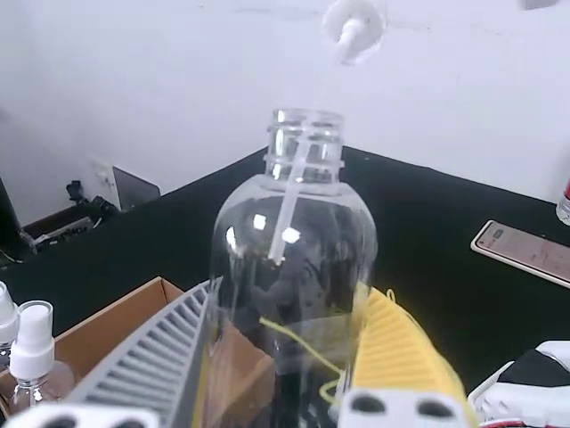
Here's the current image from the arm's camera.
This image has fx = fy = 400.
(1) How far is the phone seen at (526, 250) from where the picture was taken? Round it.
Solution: Around 51 centimetres.
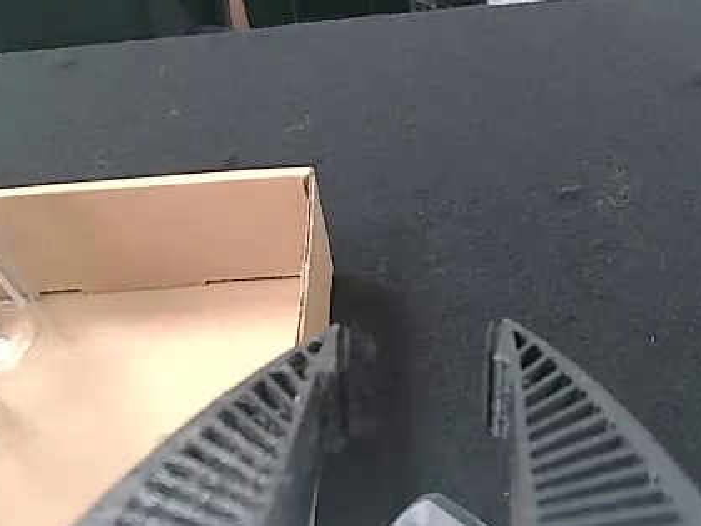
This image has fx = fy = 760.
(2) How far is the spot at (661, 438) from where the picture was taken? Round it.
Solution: Around 23 centimetres.
